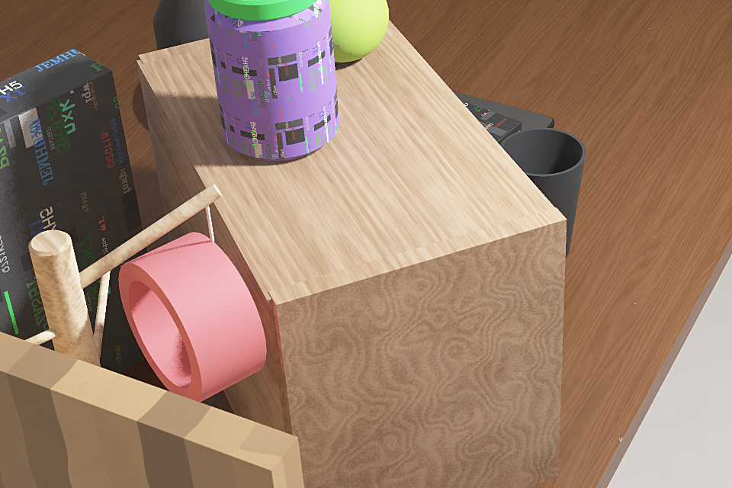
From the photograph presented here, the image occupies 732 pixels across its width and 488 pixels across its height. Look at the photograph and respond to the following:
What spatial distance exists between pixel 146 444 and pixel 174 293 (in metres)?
0.288

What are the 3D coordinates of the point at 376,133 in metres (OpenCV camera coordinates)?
(0.008, -0.081, 1.046)

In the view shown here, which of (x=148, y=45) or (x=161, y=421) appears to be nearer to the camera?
(x=161, y=421)

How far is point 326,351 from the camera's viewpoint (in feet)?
3.063

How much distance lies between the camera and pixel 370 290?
0.918m

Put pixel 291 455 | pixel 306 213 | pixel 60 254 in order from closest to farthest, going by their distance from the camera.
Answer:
pixel 291 455, pixel 60 254, pixel 306 213

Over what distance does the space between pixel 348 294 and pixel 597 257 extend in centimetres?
45.8

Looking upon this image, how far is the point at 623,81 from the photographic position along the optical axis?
5.091ft

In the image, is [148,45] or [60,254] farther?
[148,45]

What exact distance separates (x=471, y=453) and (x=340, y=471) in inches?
4.12

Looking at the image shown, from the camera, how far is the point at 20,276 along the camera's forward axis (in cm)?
110.0

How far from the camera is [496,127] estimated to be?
136.6 centimetres

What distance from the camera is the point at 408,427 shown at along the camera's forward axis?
100.4cm

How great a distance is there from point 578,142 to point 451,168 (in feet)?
0.975

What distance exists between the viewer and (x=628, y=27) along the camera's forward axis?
1.645m

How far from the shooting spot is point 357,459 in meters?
1.003

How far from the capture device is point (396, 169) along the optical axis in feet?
3.304

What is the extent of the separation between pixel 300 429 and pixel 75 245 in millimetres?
275

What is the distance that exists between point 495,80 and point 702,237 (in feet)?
1.136

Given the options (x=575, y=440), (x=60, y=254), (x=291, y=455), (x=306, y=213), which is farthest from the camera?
(x=575, y=440)

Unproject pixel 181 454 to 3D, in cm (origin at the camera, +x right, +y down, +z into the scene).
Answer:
(-7.5, 8.5, 57.4)

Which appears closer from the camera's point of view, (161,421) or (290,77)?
(161,421)

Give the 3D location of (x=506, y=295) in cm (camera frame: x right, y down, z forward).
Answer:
(9.6, 3.5, 96.7)
